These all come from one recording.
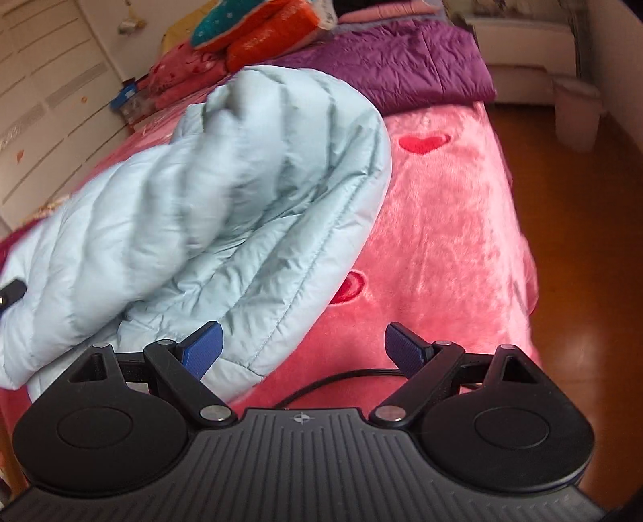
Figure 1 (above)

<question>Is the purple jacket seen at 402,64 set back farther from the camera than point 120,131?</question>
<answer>no</answer>
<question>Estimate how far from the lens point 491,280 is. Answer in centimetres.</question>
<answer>17.1 cm</answer>
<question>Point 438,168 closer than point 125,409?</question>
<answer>no</answer>
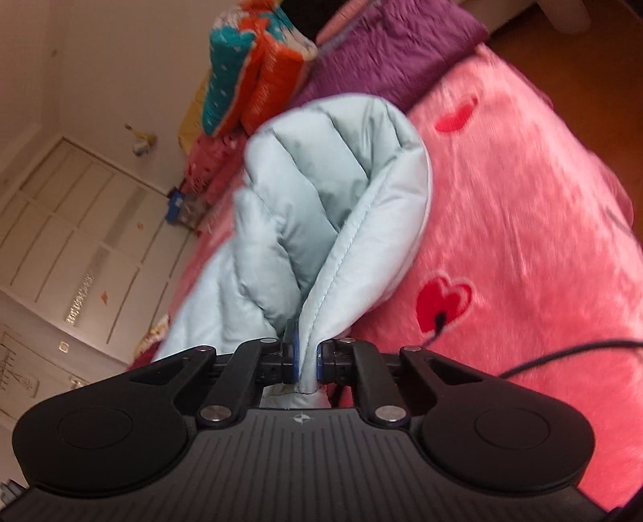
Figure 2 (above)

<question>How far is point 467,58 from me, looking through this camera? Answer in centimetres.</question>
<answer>27.8 cm</answer>
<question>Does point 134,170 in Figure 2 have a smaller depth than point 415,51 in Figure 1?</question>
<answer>no</answer>
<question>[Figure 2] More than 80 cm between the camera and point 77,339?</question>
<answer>yes</answer>
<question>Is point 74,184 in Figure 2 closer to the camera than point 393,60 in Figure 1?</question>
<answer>no</answer>
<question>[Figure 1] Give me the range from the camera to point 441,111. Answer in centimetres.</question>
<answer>33.6 cm</answer>
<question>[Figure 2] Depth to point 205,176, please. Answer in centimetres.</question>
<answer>171.8 cm</answer>
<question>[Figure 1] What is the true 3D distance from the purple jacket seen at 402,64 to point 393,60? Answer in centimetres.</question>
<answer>1.8 cm</answer>
